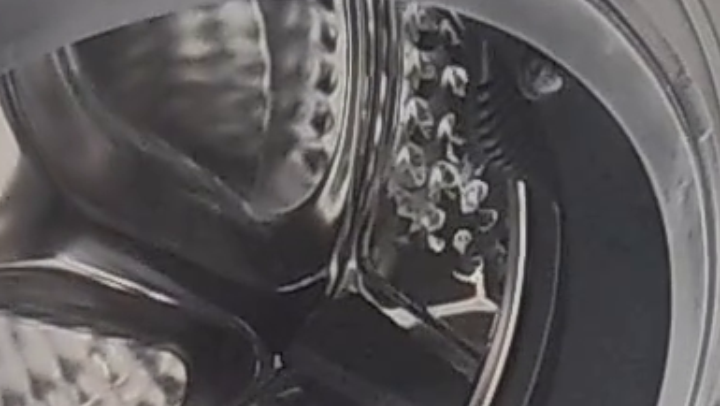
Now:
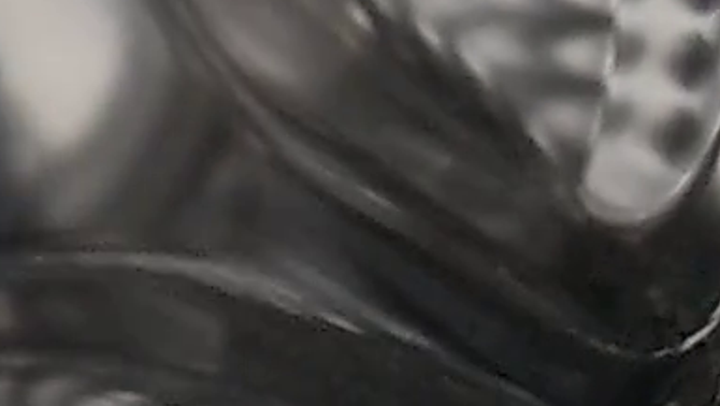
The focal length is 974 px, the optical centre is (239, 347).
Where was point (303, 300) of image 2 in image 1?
[106, 274]
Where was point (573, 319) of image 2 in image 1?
[253, 277]
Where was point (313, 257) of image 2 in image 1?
[109, 256]
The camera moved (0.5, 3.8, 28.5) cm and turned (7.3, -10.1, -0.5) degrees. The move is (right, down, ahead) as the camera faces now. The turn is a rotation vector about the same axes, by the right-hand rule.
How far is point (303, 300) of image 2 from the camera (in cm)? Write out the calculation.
Match in image 1: (106, 274)
Lens distortion: small
With the camera's turn undone = (106, 274) rotated by (-7.3, 10.1, 0.5) degrees = (279, 398)
Disparity in y = 398 - 300 = 98 px
Pixels from centre = 398 - 347 = 51 px
Depth = (focal length · move down - pixels from centre · move ahead) / disparity = (974 · 3.8 - 51 · 28.5) / 98 = (3701.2 - 1453.5) / 98 = 2247.7 / 98 = 22.9 cm
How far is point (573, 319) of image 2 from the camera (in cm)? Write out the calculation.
Match in image 1: (253, 277)
Lens distortion: too large to triangulate
Depth by eye ≈ 27.8 cm
